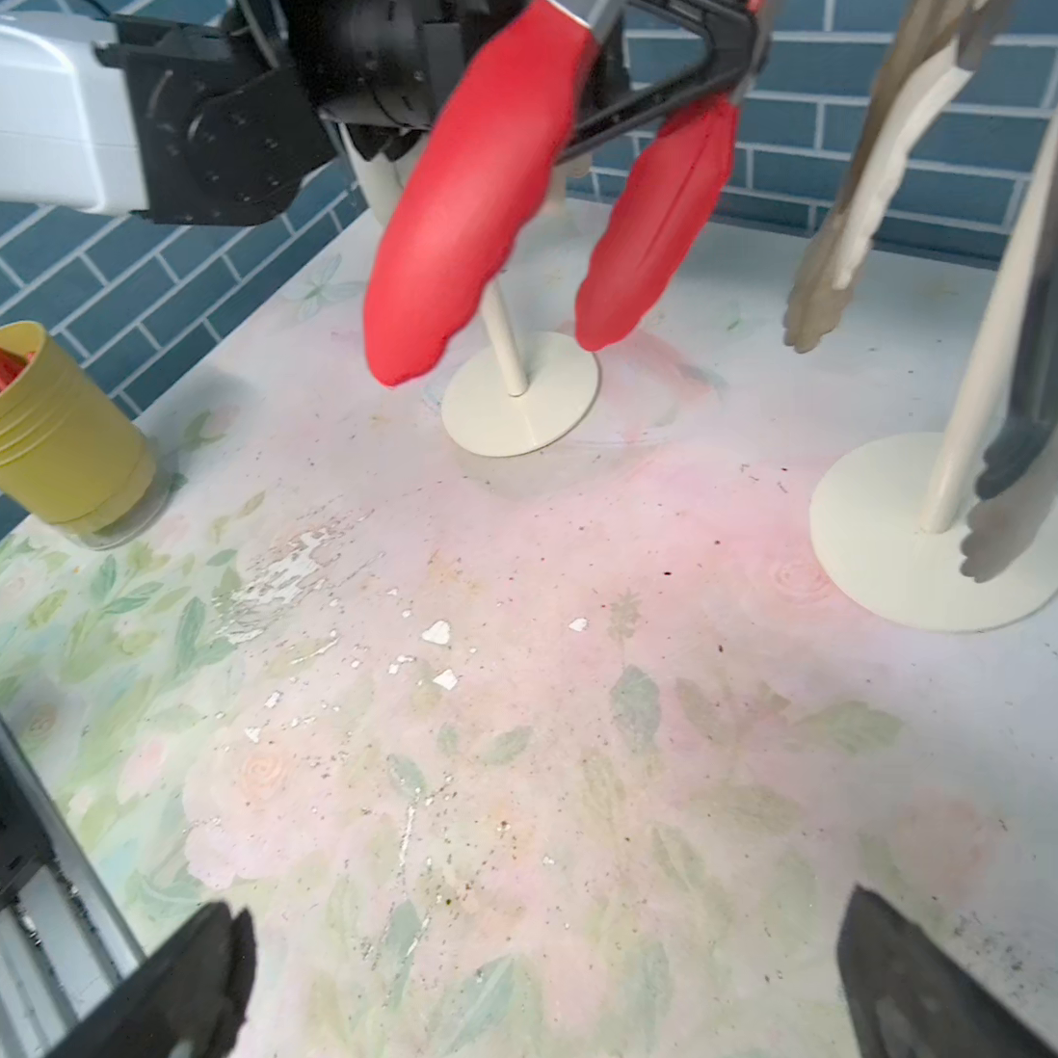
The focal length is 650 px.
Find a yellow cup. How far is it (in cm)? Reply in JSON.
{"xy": [52, 441], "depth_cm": 52.2}
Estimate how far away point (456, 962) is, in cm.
34.6
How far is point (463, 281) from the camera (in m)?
0.168
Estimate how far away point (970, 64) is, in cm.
20.4
